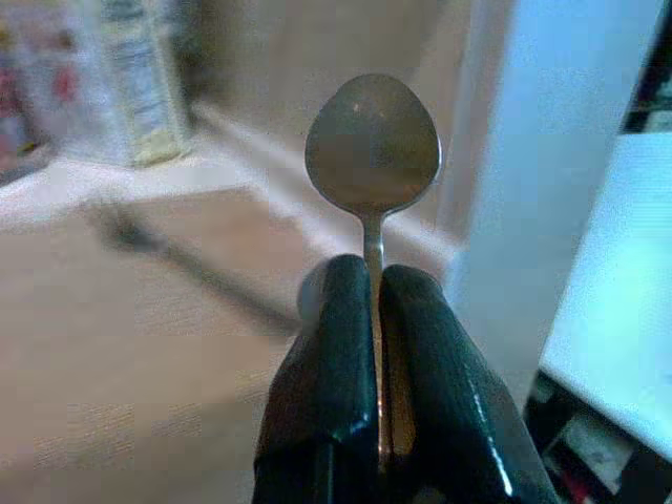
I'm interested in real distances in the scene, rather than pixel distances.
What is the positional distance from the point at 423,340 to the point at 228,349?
0.131m

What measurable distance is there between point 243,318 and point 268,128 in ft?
0.829

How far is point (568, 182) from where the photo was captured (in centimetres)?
21.6

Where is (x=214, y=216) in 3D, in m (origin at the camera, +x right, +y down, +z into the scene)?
(-0.088, -0.026, 0.299)

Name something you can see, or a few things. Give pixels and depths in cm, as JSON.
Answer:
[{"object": "silver spoon", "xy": [372, 141], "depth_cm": 13.4}]

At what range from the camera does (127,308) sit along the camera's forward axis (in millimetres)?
202

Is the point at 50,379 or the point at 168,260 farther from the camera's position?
the point at 168,260

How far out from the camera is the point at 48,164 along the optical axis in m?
0.416

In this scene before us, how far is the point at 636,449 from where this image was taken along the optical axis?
0.888 feet

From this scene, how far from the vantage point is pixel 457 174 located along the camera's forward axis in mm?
198

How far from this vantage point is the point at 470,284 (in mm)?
215

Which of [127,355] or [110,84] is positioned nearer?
[127,355]

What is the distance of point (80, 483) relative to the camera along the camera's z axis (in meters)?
0.154

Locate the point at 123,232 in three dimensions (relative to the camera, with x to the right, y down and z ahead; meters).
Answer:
(-0.139, -0.014, 0.272)

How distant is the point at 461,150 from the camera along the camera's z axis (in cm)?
19.4

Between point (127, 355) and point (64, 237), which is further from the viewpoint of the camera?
point (64, 237)

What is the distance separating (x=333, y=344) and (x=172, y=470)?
14.6cm

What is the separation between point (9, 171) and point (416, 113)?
15.26 inches
